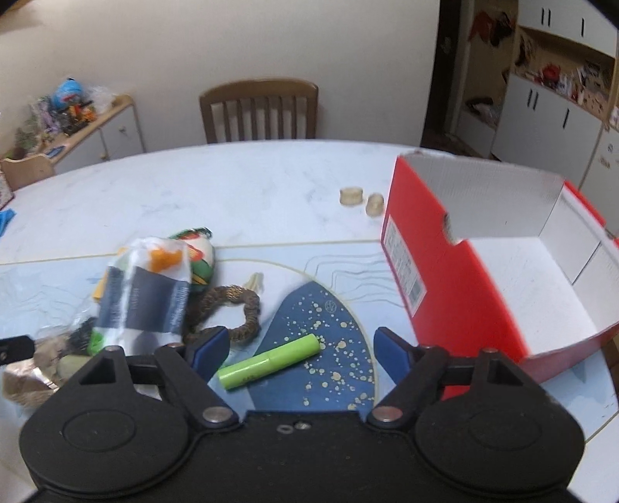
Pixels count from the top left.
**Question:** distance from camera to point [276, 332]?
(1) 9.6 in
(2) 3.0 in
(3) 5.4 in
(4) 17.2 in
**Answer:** 1

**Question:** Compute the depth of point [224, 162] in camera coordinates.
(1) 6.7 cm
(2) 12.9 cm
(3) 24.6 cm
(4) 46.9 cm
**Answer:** 4

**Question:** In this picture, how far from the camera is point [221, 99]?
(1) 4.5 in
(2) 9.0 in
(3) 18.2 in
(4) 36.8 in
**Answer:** 4

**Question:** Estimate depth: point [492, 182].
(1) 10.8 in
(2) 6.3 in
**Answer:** 1

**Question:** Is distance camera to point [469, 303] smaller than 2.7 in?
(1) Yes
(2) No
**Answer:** 2

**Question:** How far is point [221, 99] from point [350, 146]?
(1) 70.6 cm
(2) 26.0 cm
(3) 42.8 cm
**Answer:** 1

